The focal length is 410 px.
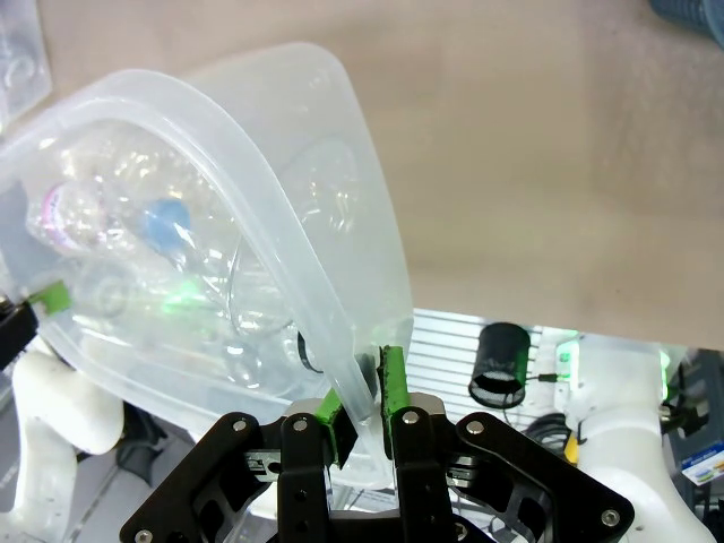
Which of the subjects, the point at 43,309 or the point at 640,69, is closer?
the point at 640,69

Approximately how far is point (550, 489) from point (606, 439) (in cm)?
39.7

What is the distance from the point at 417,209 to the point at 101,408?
566mm

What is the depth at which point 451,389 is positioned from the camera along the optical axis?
2.304 ft

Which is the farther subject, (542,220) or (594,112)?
(542,220)

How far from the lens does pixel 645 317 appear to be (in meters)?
0.323

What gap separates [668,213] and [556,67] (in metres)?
0.147

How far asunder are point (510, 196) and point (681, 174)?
0.144 m

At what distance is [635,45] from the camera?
7.89 inches

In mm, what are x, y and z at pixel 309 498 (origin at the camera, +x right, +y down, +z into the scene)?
(-12, 47, 80)

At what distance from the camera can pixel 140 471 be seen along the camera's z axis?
107.44 inches

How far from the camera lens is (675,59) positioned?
19.2 centimetres

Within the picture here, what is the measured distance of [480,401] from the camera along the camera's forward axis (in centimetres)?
54.0

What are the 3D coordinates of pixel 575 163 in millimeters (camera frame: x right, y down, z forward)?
(159, -88, 271)

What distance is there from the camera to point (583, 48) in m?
0.218

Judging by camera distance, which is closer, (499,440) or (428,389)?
(499,440)

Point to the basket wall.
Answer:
[341, 170]

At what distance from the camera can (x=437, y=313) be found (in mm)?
602
